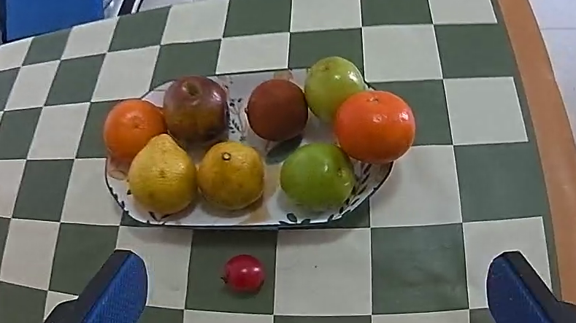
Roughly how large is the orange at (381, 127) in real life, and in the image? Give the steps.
True size ≈ 6.3 cm
Edges: (334, 121), (415, 132)
Size in pixels = sqrt((415 - 334)^2 + (132 - 121)^2) = 82 px
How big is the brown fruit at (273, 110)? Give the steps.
True size ≈ 5.3 cm
Edges: (246, 116), (306, 103)
Size in pixels = sqrt((306 - 246)^2 + (116 - 103)^2) = 61 px
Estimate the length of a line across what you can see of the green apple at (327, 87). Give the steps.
True size ≈ 5.2 cm
Edges: (308, 105), (353, 64)
Size in pixels = sqrt((353 - 308)^2 + (105 - 64)^2) = 61 px
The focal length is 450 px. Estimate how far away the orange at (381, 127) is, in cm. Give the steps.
Depth = focal length * true size / size in pixels = 450 * 6.3 / 82 = 34.6 cm
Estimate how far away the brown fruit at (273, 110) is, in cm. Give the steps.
Depth = focal length * true size / size in pixels = 450 * 5.3 / 61 = 39.1 cm
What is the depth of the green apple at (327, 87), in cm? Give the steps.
Depth = focal length * true size / size in pixels = 450 * 5.2 / 61 = 38.4 cm
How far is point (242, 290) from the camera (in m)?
0.36
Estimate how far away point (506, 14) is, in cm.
47.3
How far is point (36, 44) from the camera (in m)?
0.56
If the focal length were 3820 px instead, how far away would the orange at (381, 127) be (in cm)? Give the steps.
Depth = focal length * true size / size in pixels = 3820 * 6.3 / 82 = 293.5 cm
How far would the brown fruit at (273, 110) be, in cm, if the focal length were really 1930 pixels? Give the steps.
Depth = focal length * true size / size in pixels = 1930 * 5.3 / 61 = 167.7 cm
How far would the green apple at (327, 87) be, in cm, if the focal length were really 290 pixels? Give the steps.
Depth = focal length * true size / size in pixels = 290 * 5.2 / 61 = 24.7 cm
